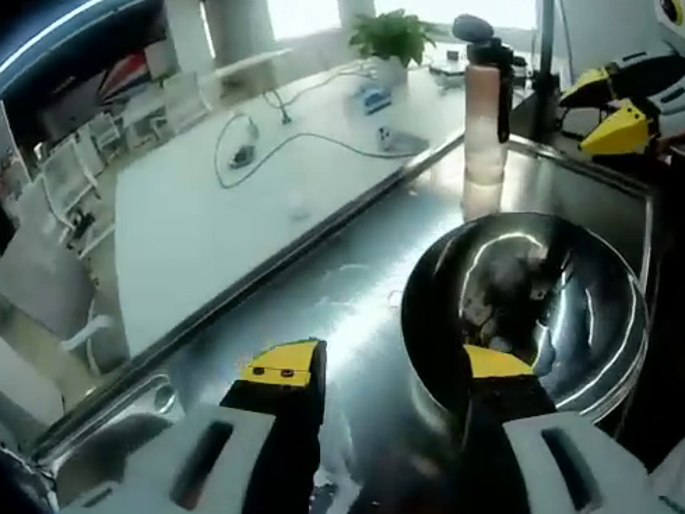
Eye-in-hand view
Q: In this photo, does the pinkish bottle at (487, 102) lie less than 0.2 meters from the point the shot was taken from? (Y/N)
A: N
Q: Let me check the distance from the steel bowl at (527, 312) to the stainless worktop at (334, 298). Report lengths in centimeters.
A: roughly 20 centimeters
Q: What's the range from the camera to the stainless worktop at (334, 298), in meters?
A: roughly 0.34 meters
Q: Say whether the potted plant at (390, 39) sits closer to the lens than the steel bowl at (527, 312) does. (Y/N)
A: N
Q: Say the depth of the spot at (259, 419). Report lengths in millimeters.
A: roughly 62 millimeters
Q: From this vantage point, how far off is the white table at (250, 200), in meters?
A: roughly 0.61 meters
